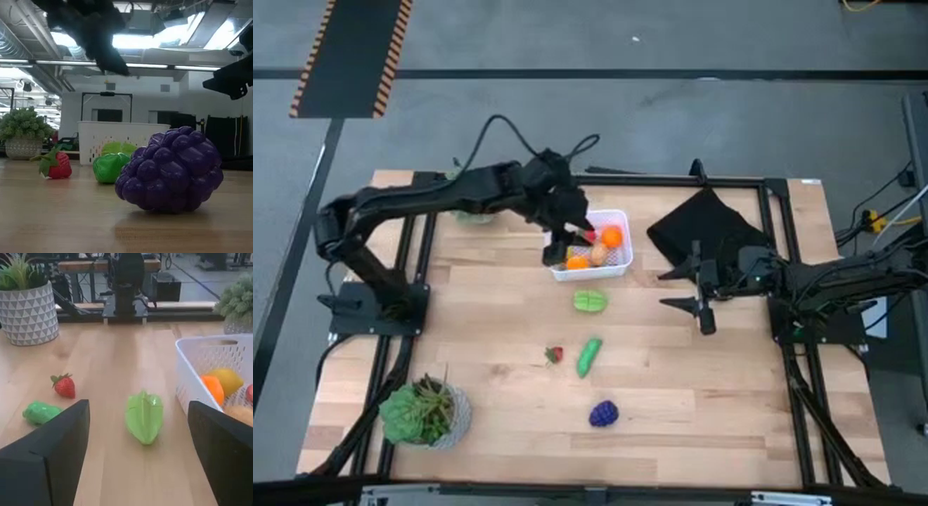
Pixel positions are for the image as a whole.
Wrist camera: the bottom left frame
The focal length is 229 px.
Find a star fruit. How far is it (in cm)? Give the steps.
Location: (144, 416)
Edges: (125, 416), (162, 418)
Span in the image = √((162 − 125)² + (418 − 416)²) = 37 px
Physical span ≈ 4.7 cm
Distance = focal length × physical span ÷ span in the image = 229 × 4.7 ÷ 37 = 29.1 cm
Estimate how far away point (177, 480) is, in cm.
24.5
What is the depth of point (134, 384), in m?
0.397
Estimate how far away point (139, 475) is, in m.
0.252
